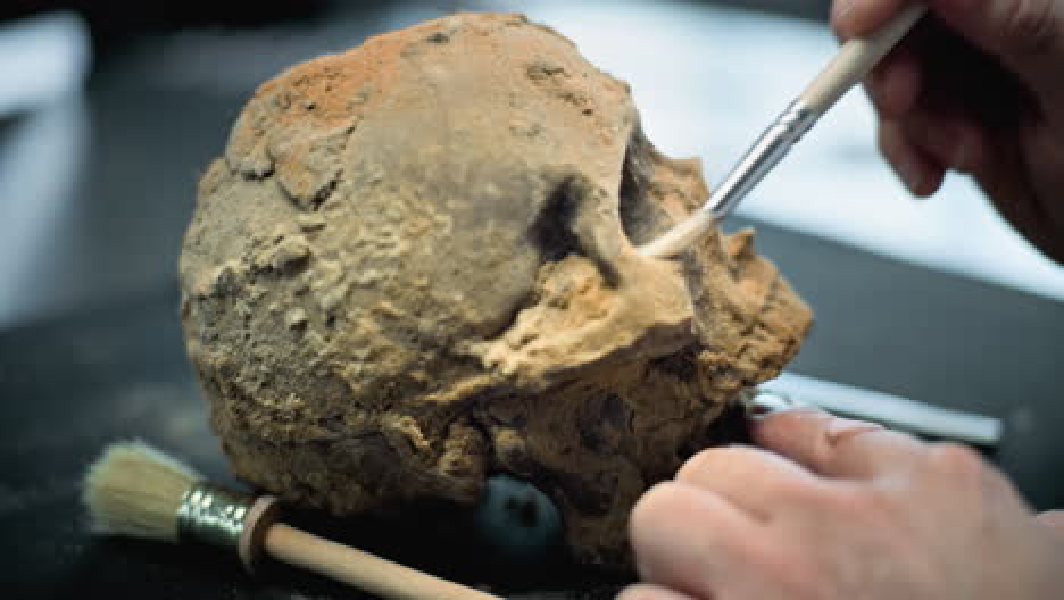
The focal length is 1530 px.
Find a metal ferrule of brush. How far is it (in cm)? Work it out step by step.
Position in the image: (762, 157)
Endpoints: (710, 212), (808, 107)
Apparent span = √((808 − 710)² + (212 − 107)²) = 144 px
Physical span ≈ 3.9 cm
Distance from the camera = focal length × physical span / apparent span = 1530 × 3.9 / 144 = 41.4 cm
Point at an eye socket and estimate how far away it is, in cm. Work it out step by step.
Position in the image: (639, 194)
Endpoints: (637, 130), (644, 242)
Apparent span = √((644 − 637)² + (242 − 130)²) = 112 px
Physical span ≈ 3.2 cm
Distance from the camera = focal length × physical span / apparent span = 1530 × 3.2 / 112 = 43.7 cm
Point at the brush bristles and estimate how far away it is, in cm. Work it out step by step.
Position in the image: (137, 492)
Endpoints: (82, 494), (201, 478)
Apparent span = √((201 − 82)² + (494 − 478)²) = 120 px
Physical span ≈ 3.7 cm
Distance from the camera = focal length × physical span / apparent span = 1530 × 3.7 / 120 = 47.2 cm
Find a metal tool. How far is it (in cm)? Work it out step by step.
Position in the image: (880, 410)
Endpoints: (762, 385), (1001, 435)
Apparent span = √((1001 − 762)² + (435 − 385)²) = 244 px
Physical span ≈ 8.8 cm
Distance from the camera = focal length × physical span / apparent span = 1530 × 8.8 / 244 = 55.2 cm
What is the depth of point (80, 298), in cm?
63.4
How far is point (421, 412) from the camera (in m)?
0.42
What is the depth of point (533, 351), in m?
0.40
